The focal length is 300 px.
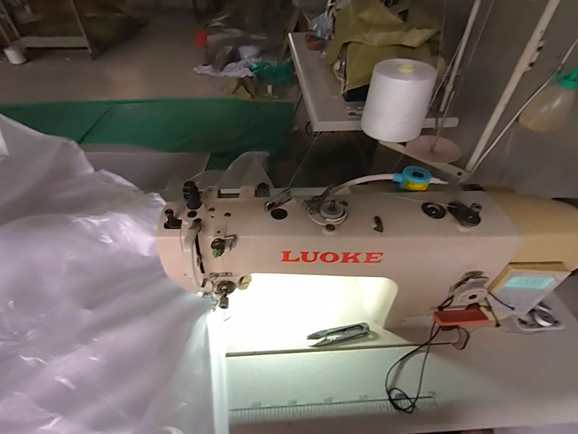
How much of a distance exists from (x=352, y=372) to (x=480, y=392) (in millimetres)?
190

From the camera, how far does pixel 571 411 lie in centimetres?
44.7

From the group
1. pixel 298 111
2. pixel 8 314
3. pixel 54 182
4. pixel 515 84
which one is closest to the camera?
pixel 8 314

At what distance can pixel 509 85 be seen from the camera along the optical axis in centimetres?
58.4

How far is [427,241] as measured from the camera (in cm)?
37.3

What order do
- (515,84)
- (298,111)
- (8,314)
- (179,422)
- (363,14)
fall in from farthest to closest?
(298,111) > (363,14) > (515,84) > (8,314) > (179,422)

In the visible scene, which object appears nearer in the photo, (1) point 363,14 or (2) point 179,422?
(2) point 179,422

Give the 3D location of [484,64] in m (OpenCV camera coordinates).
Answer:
(0.653, -0.509, 1.003)

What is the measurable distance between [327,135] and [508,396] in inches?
76.83

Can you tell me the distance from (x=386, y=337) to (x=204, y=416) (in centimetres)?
29.9

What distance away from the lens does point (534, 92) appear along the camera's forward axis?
22.56 inches

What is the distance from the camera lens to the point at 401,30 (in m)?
0.959

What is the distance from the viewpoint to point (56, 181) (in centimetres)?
74.4

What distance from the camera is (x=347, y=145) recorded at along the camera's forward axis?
2189 millimetres

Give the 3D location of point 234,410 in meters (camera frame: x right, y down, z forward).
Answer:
(-0.075, 0.267, 0.414)

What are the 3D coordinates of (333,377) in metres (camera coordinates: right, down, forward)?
(0.067, 0.242, 0.451)

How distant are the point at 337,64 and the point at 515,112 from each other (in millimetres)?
755

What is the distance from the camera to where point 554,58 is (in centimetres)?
53.7

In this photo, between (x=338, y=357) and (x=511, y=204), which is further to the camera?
(x=338, y=357)

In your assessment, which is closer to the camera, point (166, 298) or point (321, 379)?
point (321, 379)

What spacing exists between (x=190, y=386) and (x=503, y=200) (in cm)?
51.7

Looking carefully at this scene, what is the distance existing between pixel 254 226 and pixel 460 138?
3.466 feet

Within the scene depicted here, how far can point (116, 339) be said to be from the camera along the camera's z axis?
17.80 inches
